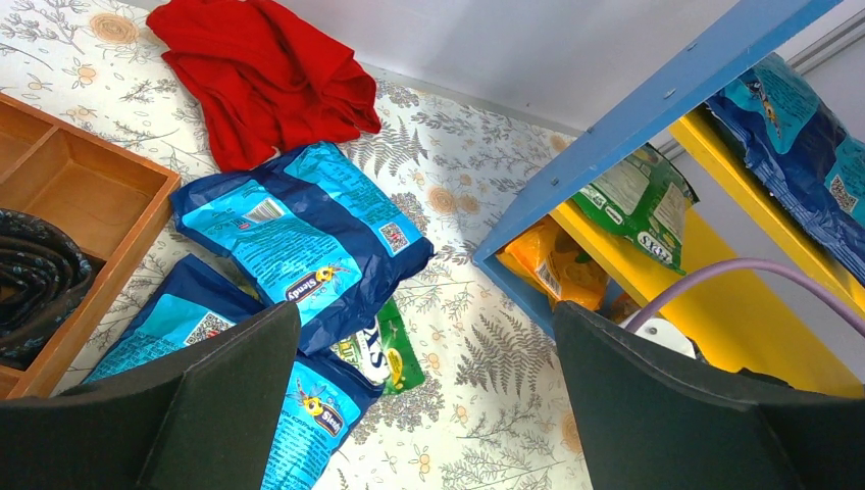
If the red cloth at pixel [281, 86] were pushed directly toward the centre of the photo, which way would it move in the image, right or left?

right

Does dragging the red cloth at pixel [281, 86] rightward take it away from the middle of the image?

no

